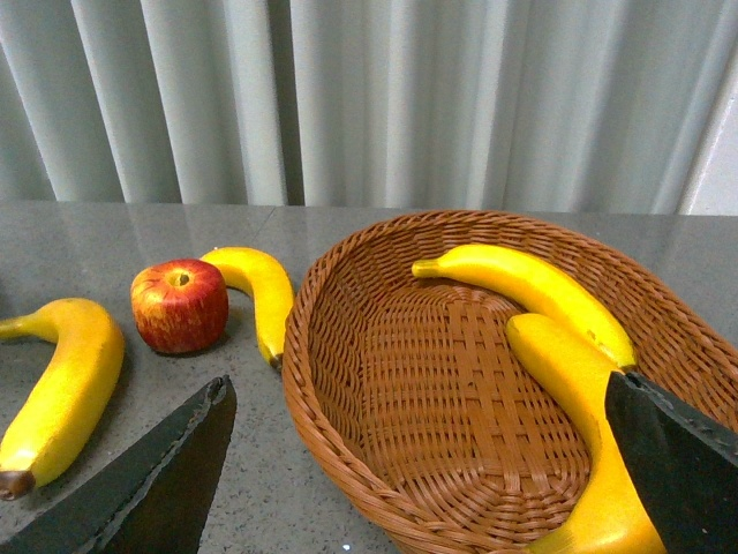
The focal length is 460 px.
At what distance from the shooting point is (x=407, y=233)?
418 millimetres

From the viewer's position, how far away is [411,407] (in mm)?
294

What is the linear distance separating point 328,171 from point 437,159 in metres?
0.15

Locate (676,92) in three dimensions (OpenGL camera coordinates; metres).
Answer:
(0.378, 0.234, -0.561)

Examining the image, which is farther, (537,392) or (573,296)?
(573,296)

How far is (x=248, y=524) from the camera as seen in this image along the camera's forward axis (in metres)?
0.24

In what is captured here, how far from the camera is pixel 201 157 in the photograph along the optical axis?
2.081 feet

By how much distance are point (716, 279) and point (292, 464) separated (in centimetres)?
45.4

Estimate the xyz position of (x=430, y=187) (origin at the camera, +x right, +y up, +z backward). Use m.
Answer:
(0.087, 0.137, -0.662)

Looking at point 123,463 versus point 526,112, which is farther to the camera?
point 526,112

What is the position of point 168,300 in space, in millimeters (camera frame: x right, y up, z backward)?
(-146, -13, -333)

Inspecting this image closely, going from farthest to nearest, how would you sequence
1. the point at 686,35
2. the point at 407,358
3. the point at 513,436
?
the point at 686,35 → the point at 407,358 → the point at 513,436

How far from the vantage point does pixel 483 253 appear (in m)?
0.40

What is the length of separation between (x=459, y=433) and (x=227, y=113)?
0.54 metres

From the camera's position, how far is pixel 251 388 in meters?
0.33

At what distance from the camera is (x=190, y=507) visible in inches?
3.13

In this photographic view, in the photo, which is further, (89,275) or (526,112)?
(526,112)

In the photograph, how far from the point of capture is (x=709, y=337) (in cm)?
27.3

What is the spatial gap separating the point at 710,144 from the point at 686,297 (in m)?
0.27

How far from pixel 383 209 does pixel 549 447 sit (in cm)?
42.8

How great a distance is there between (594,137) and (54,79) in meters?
0.71

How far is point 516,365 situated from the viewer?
32.9cm

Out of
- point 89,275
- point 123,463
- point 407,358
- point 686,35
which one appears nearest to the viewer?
point 123,463
